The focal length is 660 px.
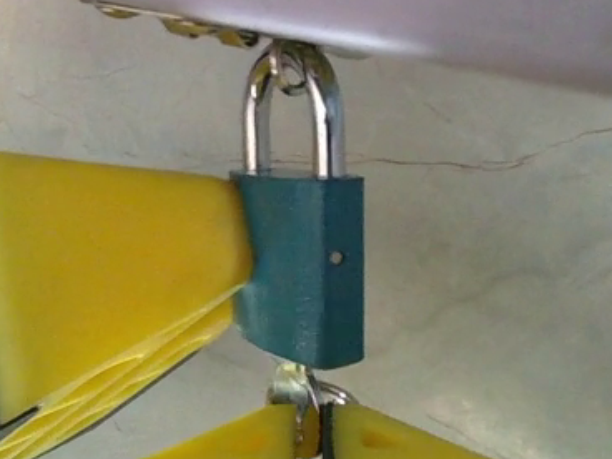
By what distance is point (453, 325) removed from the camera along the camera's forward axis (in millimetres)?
121

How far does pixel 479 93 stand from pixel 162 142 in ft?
0.331

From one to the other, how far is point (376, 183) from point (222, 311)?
0.048 m

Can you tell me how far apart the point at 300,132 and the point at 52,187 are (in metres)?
0.075

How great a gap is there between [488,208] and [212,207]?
5.1cm

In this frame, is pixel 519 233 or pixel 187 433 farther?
pixel 187 433

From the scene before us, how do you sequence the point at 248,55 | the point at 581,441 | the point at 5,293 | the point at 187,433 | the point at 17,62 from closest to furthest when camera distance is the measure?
the point at 5,293 → the point at 581,441 → the point at 248,55 → the point at 187,433 → the point at 17,62

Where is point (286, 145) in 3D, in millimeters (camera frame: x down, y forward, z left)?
(-19, 148, 4)

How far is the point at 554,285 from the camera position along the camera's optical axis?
10.7 centimetres

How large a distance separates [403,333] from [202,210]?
57 millimetres

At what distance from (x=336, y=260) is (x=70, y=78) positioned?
0.174m

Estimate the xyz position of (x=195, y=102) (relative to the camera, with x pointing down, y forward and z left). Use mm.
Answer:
(-34, 172, 29)

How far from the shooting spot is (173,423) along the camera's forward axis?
19.0cm

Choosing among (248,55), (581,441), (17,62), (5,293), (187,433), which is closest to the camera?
(5,293)

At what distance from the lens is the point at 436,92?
4.69 inches

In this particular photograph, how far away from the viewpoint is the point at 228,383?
17.0 centimetres

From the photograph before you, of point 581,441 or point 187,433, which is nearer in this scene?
point 581,441

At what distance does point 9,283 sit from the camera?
0.241ft

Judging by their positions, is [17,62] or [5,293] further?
[17,62]

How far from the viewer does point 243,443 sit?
8.0 centimetres

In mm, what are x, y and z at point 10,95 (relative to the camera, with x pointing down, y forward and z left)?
(-54, 261, 120)

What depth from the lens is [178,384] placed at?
0.614 feet

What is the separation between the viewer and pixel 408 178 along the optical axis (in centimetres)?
12.5
